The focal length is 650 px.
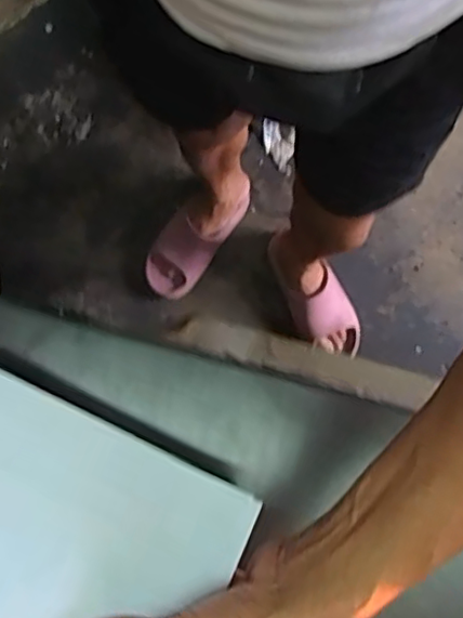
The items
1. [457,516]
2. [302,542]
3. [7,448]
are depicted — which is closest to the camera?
[457,516]

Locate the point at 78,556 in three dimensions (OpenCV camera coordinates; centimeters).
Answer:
(-9.1, 14.3, 39.0)

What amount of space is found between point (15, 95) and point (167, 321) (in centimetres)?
62.6

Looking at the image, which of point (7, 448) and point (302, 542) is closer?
point (302, 542)

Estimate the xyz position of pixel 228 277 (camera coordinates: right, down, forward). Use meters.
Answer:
(-0.009, -0.072, 1.389)

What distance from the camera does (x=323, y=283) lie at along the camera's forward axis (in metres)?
1.308

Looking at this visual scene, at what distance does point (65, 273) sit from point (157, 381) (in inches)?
36.87

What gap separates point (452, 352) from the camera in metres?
1.368

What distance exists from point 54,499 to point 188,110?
612mm

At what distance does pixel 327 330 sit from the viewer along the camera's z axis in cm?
132.3

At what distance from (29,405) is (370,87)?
33.8 cm

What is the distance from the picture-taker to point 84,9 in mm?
1414

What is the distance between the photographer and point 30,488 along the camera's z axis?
0.399 metres

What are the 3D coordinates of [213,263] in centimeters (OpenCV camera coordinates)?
(-4.1, -10.2, 139.2)

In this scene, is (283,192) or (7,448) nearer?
(7,448)

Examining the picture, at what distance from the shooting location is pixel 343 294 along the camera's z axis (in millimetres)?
1329

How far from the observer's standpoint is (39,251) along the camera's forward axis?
1.356 m

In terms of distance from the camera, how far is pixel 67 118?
140.6 cm

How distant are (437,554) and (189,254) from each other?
3.400 ft

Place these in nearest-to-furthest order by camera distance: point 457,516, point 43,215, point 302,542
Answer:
point 457,516, point 302,542, point 43,215

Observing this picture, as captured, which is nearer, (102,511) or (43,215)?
(102,511)

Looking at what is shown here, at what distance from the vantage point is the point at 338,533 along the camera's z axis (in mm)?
352

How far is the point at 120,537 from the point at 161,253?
38.87 inches
